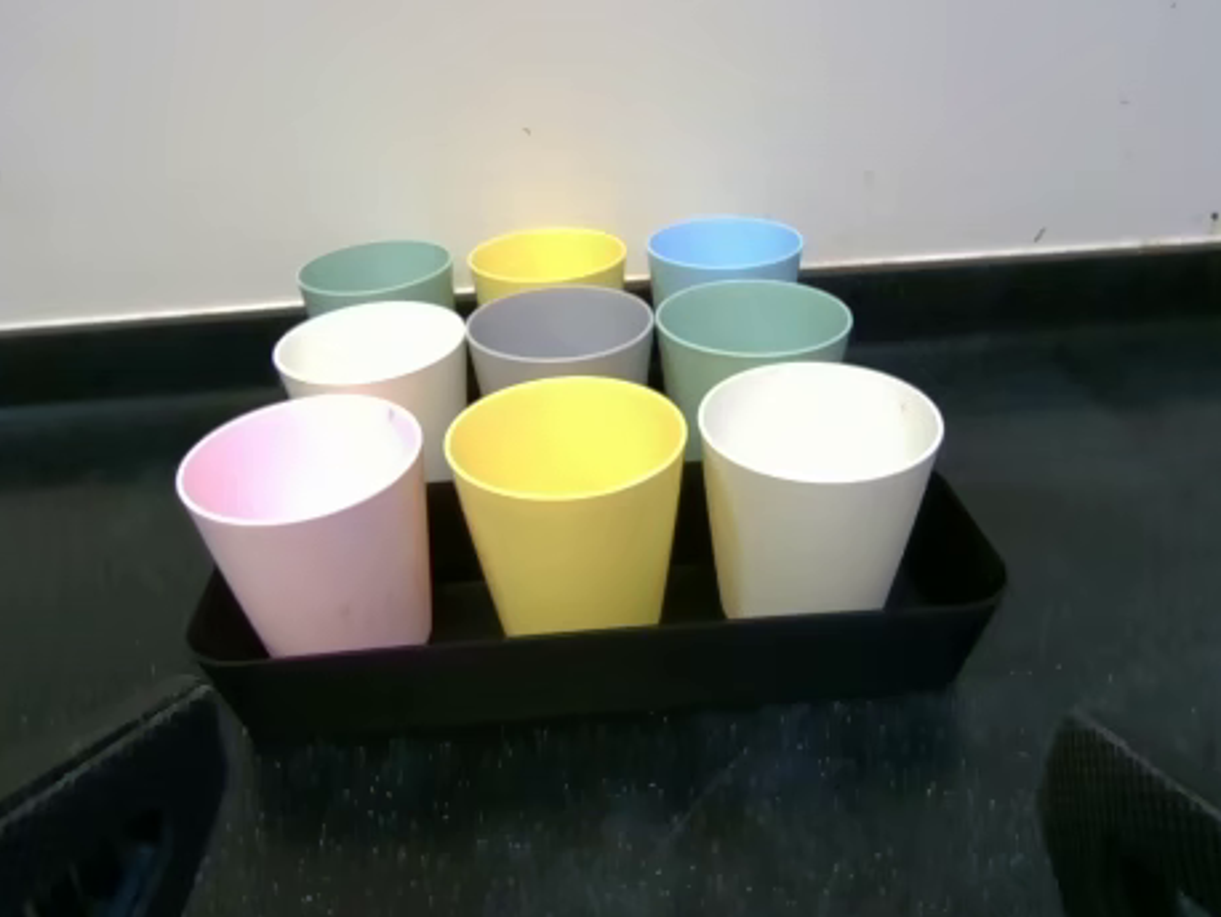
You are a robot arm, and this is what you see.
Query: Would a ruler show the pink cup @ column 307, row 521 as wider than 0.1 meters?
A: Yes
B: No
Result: B
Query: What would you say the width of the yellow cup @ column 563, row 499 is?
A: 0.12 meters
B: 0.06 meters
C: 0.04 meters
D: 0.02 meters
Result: B
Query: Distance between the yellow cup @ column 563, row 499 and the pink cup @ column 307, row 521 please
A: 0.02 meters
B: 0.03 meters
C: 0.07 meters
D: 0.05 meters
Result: C
